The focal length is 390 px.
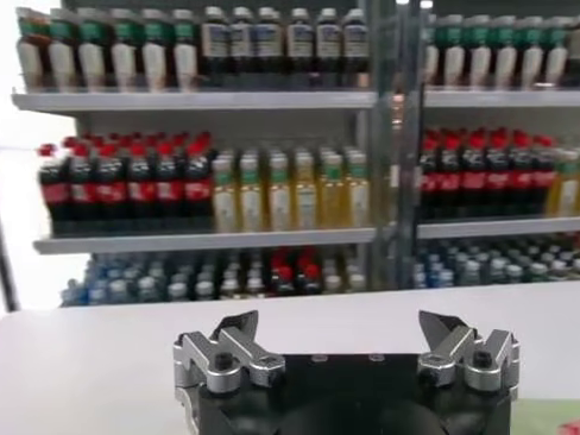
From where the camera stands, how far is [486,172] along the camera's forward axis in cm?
109.2

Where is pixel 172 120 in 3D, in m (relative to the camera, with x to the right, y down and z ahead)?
(-0.383, -0.318, 1.325)

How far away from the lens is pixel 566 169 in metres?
1.089

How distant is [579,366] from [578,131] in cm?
140.5

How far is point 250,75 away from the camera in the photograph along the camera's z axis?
3.362ft

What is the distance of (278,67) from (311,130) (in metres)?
0.366

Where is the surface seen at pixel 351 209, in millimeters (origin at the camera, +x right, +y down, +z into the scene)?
(173, -21, 1089)

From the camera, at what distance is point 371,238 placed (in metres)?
1.084

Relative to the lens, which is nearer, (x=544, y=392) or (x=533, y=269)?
(x=544, y=392)

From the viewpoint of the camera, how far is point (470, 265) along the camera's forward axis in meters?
1.136

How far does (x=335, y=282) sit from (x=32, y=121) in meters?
1.338

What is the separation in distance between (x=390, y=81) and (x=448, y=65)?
22.6 cm

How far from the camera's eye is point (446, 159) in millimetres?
1077

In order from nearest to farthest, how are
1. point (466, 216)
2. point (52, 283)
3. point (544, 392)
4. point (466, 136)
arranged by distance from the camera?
point (544, 392), point (466, 216), point (466, 136), point (52, 283)

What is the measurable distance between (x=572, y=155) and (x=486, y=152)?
256 millimetres

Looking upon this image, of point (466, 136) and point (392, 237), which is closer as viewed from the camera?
point (392, 237)

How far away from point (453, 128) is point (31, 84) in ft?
4.196

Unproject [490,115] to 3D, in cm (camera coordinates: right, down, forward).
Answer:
(72.6, -36.7, 137.3)

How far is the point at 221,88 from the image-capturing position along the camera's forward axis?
3.397 feet

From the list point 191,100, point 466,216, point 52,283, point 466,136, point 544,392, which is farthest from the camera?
point 52,283

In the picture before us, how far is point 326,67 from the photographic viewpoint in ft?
3.415

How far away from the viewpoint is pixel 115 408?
357 mm

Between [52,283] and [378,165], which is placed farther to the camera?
[52,283]
